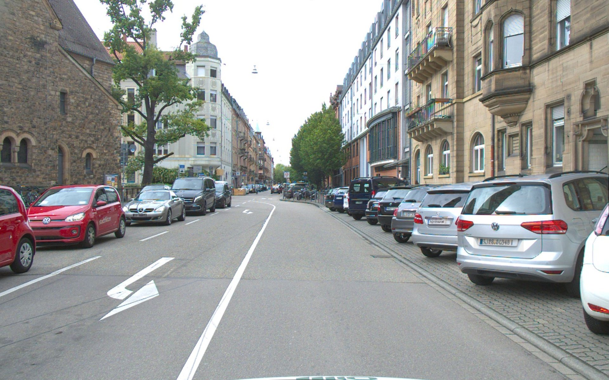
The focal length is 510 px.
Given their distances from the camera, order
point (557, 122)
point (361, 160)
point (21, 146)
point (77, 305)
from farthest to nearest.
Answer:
point (361, 160), point (21, 146), point (557, 122), point (77, 305)

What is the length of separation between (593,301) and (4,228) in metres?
8.14

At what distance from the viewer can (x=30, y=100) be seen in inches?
1187

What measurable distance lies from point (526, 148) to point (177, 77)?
50.6 m

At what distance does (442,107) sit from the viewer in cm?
2885

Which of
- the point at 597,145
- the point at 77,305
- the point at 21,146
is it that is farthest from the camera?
the point at 21,146

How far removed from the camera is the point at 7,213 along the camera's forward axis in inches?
325

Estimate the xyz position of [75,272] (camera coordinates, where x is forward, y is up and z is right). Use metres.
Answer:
(8.76, -1.40, -4.00)

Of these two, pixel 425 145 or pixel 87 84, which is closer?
pixel 425 145

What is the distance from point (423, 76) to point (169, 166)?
49.1 meters

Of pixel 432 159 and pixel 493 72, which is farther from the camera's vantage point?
pixel 432 159

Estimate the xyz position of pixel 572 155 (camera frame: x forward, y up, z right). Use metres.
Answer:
(16.58, 0.97, 8.51)

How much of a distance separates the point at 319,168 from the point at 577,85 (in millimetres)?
61190

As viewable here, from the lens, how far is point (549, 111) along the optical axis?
719 inches

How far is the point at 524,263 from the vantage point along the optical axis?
6.52 metres

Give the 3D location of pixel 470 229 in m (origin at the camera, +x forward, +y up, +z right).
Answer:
(7.55, -0.59, 2.38)

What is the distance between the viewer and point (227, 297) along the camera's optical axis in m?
7.15

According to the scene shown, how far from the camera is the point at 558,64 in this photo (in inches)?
682

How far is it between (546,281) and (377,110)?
150 feet

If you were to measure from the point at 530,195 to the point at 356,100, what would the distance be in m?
63.1

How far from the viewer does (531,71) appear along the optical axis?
19280 mm

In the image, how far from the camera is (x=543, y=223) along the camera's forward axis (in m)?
6.69

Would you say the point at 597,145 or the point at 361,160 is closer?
the point at 597,145
